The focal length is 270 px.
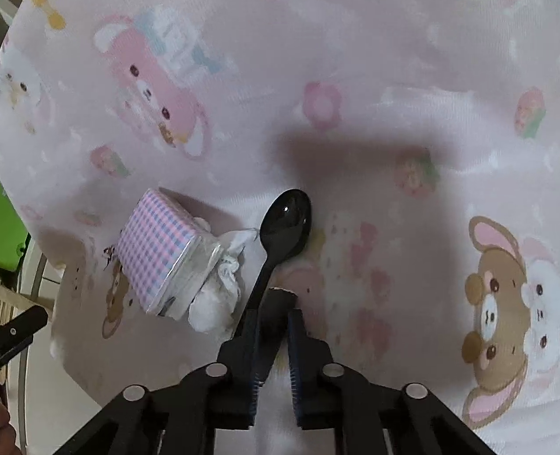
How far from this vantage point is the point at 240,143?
0.438ft

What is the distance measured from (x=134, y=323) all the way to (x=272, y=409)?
0.126m

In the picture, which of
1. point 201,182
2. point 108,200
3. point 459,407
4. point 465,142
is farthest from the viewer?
point 108,200

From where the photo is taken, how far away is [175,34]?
0.085 meters

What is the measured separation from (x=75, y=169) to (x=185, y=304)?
137 mm

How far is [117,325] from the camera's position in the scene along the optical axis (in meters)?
0.184

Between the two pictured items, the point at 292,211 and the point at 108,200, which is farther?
the point at 108,200

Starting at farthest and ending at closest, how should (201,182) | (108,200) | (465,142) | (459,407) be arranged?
(108,200) > (201,182) > (465,142) > (459,407)

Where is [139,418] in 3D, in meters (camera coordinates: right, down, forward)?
(-0.033, 0.044, 0.045)

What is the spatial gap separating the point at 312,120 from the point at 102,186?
16.4 cm

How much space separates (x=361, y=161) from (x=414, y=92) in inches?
1.88

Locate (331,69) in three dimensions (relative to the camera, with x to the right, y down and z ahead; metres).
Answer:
(0.021, -0.066, 0.098)

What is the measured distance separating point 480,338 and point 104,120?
0.751 ft

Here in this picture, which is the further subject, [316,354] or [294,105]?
[294,105]

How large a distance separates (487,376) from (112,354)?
0.827 feet

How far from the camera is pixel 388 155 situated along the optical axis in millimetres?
131

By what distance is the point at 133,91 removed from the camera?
113 millimetres

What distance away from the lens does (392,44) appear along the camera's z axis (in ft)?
0.275

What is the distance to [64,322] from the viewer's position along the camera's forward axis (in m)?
0.228

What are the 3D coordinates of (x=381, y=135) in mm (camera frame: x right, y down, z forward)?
(51, -47, 123)

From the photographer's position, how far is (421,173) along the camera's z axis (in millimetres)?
128

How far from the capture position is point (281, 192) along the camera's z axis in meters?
0.158
